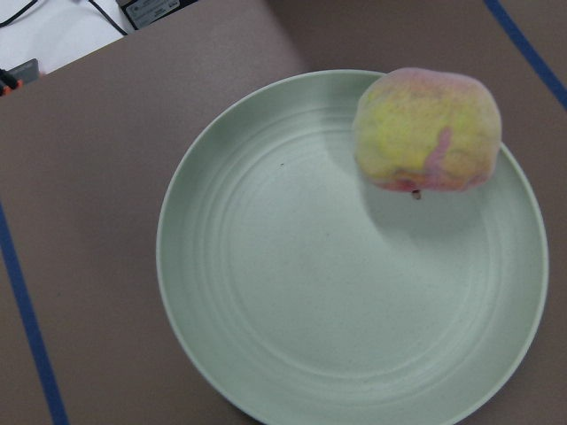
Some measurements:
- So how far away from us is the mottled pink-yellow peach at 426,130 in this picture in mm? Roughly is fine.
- About 207 mm.
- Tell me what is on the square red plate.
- The plate is round and pale green; it holds a peach-like fruit.
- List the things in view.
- A pale green plate, a yellow and pink peach-like fruit, a brown surface with blue lines, and some dark cables and equipment in the corner.
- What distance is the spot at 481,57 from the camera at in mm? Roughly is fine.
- About 297 mm.
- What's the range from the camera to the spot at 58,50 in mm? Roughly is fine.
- About 463 mm.
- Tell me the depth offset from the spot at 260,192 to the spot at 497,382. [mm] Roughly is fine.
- About -66 mm.
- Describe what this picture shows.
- A yellow and pink fruit that looks like a peach sits near the edge of a round pale green plate on a brown surface marked with blue lines.
